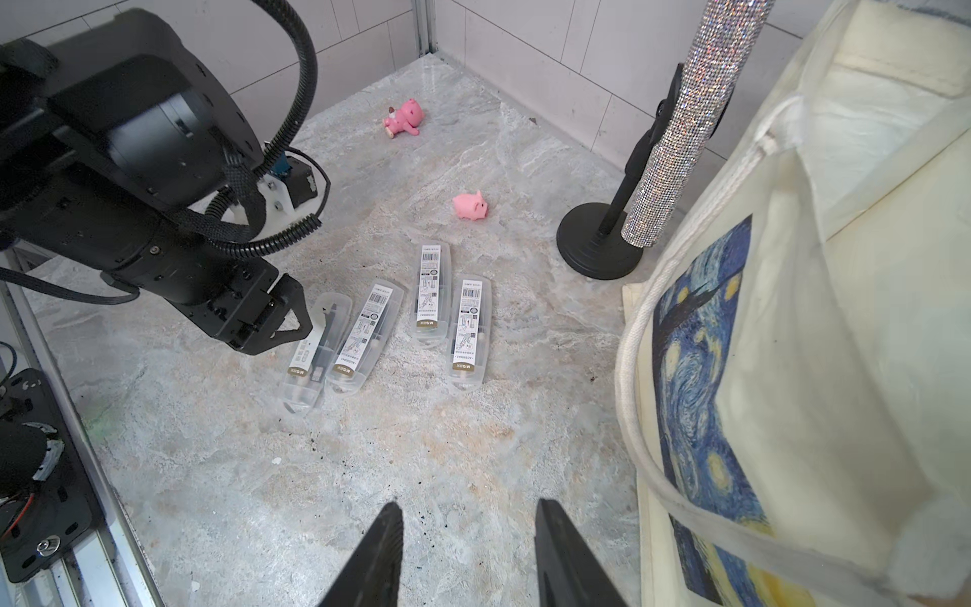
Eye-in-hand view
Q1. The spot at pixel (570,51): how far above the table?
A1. Approximately 10.7 cm

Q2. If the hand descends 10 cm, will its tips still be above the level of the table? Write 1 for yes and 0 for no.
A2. 1

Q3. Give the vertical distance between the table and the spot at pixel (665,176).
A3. Approximately 17.1 cm

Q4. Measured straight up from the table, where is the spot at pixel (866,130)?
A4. Approximately 24.4 cm

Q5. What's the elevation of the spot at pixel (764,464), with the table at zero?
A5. Approximately 20.8 cm

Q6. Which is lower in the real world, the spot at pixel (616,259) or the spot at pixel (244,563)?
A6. The spot at pixel (244,563)

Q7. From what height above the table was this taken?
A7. Approximately 37.5 cm

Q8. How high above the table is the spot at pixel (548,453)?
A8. Approximately 0.0 cm

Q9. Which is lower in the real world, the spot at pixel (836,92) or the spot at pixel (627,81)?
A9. The spot at pixel (627,81)

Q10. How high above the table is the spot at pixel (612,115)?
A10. Approximately 6.1 cm

